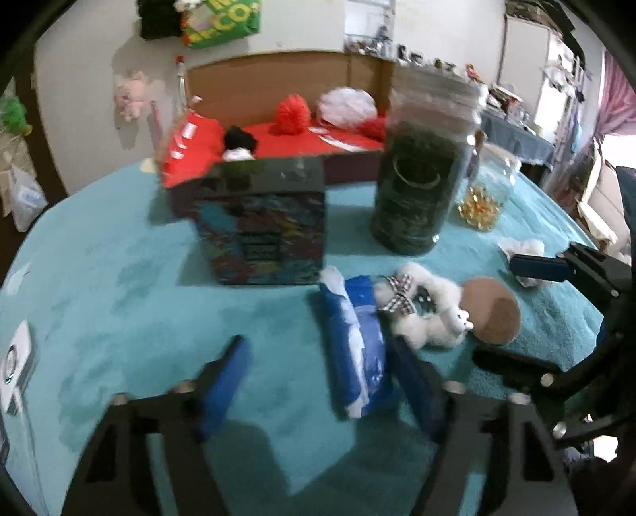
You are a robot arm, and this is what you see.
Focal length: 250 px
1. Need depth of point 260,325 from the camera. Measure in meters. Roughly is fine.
I'd estimate 0.13 meters.
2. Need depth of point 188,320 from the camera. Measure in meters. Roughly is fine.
I'd estimate 0.13 meters.
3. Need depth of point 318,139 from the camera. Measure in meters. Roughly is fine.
I'd estimate 0.30 meters.
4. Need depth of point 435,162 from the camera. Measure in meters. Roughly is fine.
I'd estimate 0.11 meters.
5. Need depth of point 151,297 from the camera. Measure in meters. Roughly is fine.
I'd estimate 0.14 meters.
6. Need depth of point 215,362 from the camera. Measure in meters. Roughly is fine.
I'd estimate 0.09 meters.
